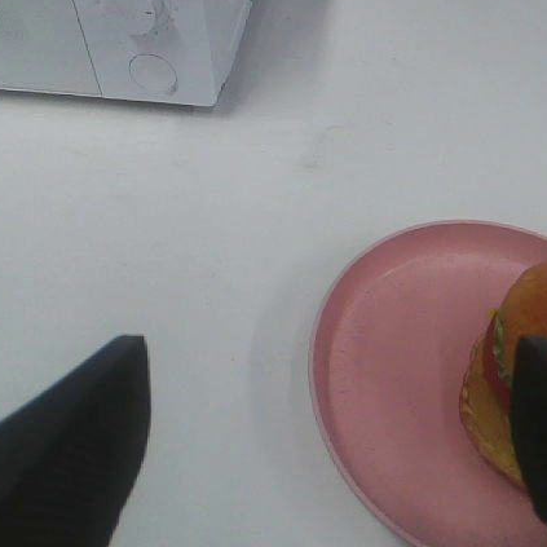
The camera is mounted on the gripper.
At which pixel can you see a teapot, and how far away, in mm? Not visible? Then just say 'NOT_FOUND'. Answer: NOT_FOUND
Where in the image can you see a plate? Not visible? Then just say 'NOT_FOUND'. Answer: (398, 379)
